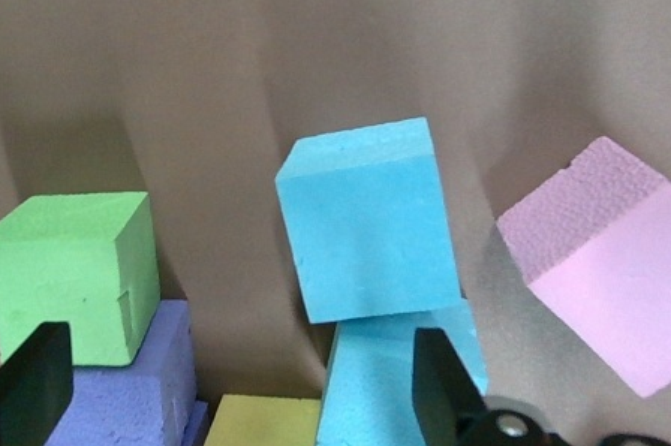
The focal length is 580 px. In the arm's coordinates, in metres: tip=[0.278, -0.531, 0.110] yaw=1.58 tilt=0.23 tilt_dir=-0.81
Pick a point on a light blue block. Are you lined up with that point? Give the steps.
Light blue block: at (370, 437)
Going straight down, the gripper lands at: (300, 208)
Gap right in the image ≈ 0.036 m
Gap up in the image ≈ -0.075 m
Image right, in the arm's axes = (cos(yaw), sin(yaw)) = (cos(1.58), sin(1.58)) = (-0.009, 1.000)
Image up, in the arm's axes = (-sin(yaw), cos(yaw)) = (-1.000, -0.009)
Move = gap right * image right + gap up * image up = 0.036 * (-0.009, 1.000) + (-0.075) * (-1.000, -0.009) = (0.075, 0.037) m
Goal = tip + move = (0.278, -0.531) + (0.075, 0.037) = (0.353, -0.494) m
Distance to move = sqrt(0.075^2 + 0.037^2) = 0.084 m
Lined up (within 0.02 m)? 0.084 >= 0.02, so no
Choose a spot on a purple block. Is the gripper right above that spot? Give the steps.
Purple block: at (117, 437)
Going straight down, the gripper lands at: (300, 208)
Gap right in the image ≈ -0.075 m
Gap up in the image ≈ -0.090 m
Image right, in the arm's axes = (cos(yaw), sin(yaw)) = (cos(1.58), sin(1.58)) = (-0.009, 1.000)
Image up, in the arm's axes = (-sin(yaw), cos(yaw)) = (-1.000, -0.009)
Move = gap right * image right + gap up * image up = -0.075 * (-0.009, 1.000) + (-0.090) * (-1.000, -0.009) = (0.091, -0.074) m
Goal = tip + move = (0.278, -0.531) + (0.091, -0.074) = (0.369, -0.605) m
Distance to move = sqrt(0.091^2 + (-0.074)^2) = 0.117 m
Lined up (within 0.02 m)? 0.117 >= 0.02, so no
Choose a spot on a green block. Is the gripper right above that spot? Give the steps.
Green block: at (71, 258)
Going straight down, the gripper lands at: (300, 208)
Gap right in the image ≈ -0.085 m
Gap up in the image ≈ -0.002 m
Image right, in the arm's axes = (cos(yaw), sin(yaw)) = (cos(1.58), sin(1.58)) = (-0.009, 1.000)
Image up, in the arm's axes = (-sin(yaw), cos(yaw)) = (-1.000, -0.009)
Move = gap right * image right + gap up * image up = -0.085 * (-0.009, 1.000) + (-0.002) * (-1.000, -0.009) = (0.003, -0.085) m
Goal = tip + move = (0.278, -0.531) + (0.003, -0.085) = (0.281, -0.616) m
Distance to move = sqrt(0.003^2 + (-0.085)^2) = 0.085 m
Lined up (within 0.02 m)? 0.085 >= 0.02, so no
